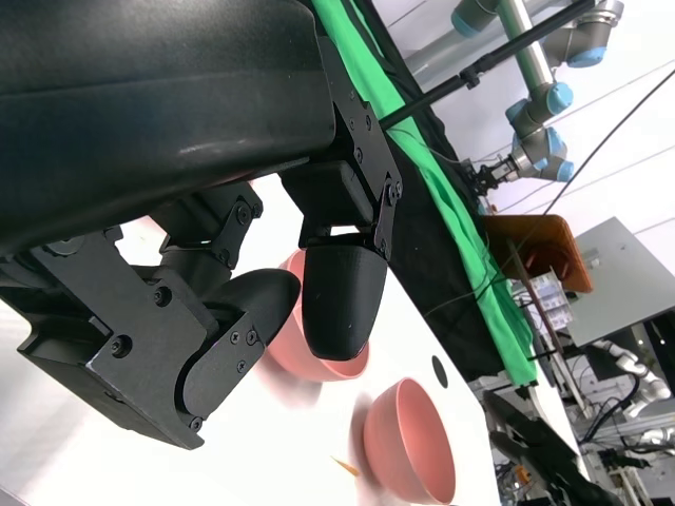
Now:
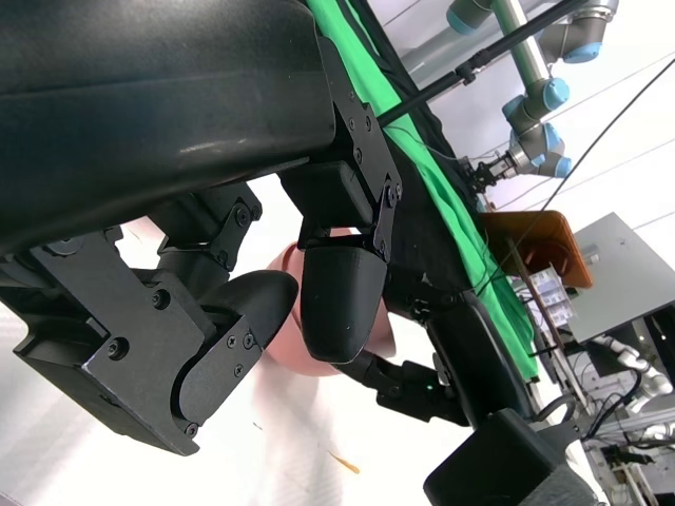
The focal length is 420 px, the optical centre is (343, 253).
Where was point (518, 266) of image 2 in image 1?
[518, 269]
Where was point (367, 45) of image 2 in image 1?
[371, 47]
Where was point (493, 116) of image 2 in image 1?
[496, 119]
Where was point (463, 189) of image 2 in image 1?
[465, 191]
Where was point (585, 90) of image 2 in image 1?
[588, 95]
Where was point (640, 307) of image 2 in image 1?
[640, 312]
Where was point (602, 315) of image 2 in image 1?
[602, 320]
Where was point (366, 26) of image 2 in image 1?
[371, 28]
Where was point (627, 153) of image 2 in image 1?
[629, 158]
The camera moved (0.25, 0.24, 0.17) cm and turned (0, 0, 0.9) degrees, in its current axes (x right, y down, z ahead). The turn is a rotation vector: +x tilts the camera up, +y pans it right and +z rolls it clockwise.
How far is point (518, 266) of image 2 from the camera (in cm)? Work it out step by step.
In image 1: (518, 269)
Lens distortion: small
With the camera's turn undone = (518, 269) rotated by (0, 0, -0.9) degrees = (518, 266)
Shift in x = 518 − 518 = 0 px, too small to triangulate
Depth ≈ 119.7 cm
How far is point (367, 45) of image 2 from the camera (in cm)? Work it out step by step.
In image 1: (371, 47)
Lens distortion: small
With the camera's turn undone = (371, 47) rotated by (0, 0, -0.9) degrees = (368, 47)
Shift in y = 47 − 45 = 2 px, too small to triangulate
Depth ≈ 102.0 cm
